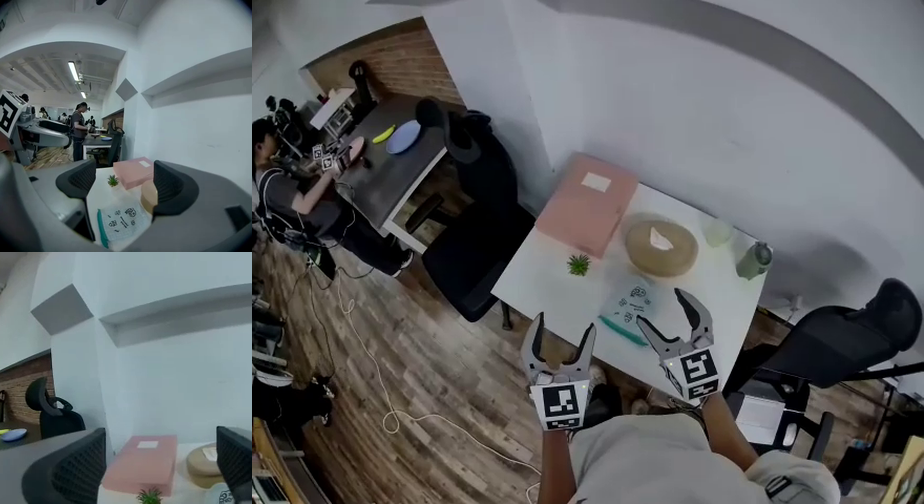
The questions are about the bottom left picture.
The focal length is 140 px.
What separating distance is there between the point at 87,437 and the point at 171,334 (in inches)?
28.24

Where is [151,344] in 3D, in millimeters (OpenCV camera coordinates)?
(137, -188, 750)

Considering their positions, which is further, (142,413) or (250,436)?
(142,413)

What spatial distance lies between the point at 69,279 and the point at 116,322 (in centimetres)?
35.1

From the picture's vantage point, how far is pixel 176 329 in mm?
672

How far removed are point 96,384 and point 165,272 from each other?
2.151ft

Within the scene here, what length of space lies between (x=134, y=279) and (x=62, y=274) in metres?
0.388

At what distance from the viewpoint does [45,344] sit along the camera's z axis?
1052mm

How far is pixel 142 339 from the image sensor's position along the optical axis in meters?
0.774

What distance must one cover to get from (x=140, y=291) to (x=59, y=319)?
0.501 m

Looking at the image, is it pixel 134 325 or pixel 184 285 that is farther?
pixel 134 325

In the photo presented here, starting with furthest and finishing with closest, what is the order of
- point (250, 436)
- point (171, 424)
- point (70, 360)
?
point (70, 360)
point (171, 424)
point (250, 436)

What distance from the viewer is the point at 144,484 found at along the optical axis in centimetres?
37.4

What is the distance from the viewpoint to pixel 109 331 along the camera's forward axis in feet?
2.621

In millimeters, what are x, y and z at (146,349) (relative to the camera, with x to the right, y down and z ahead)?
(113, -164, 766)

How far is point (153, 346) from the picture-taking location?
0.746m

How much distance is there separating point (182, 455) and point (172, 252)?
0.981 metres

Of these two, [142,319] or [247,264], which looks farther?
[142,319]

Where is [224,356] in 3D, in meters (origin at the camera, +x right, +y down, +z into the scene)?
(0.485, -0.101, 0.564)

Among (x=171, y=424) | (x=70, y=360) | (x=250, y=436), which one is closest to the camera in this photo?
(x=250, y=436)

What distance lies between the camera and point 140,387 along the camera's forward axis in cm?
80.2

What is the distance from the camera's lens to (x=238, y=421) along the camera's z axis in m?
0.551

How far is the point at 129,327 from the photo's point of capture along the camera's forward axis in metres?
0.809
